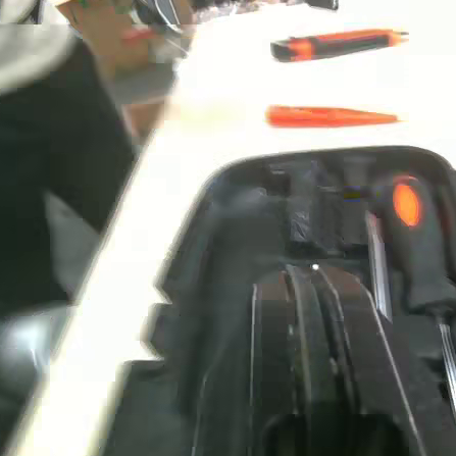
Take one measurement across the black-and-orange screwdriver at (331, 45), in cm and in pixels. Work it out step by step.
True size ≈ 16.0 cm
Endpoints: (272, 52), (407, 37)
Apparent size = sqrt((407 - 272)^2 + (52 - 37)^2) = 136 px
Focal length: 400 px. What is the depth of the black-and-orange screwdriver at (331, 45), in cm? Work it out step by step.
Distance = focal length * true size / apparent size = 400 * 16.0 / 136 = 47.1 cm
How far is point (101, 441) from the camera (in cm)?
14.2
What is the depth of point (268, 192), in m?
0.247
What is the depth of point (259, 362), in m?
0.061
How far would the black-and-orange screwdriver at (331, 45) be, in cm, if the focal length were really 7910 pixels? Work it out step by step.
Distance = focal length * true size / apparent size = 7910 * 16.0 / 136 = 930.6 cm
